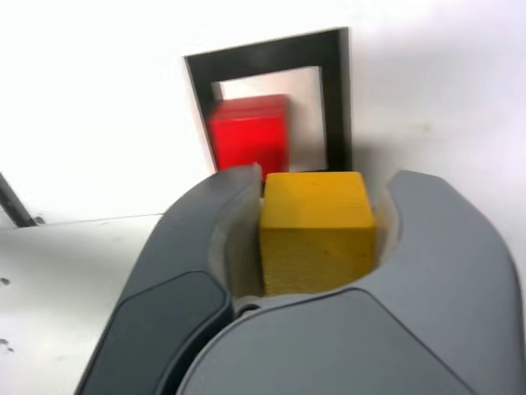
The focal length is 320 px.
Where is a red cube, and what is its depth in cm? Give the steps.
Position in the image: (249, 127)
Edge pixels: (212, 138), (287, 136)
Size in pixels = sqrt((287 - 212)^2 + (138 - 136)^2) = 75 px
Real size: about 4.1 cm
Depth = focal length * real size / size in pixels = 320 * 4.1 / 75 = 17.5 cm
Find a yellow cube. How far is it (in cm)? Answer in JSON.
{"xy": [316, 224], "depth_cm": 11.2}
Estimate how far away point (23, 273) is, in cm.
31.1
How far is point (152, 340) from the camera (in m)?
0.062
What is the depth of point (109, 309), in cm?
33.3
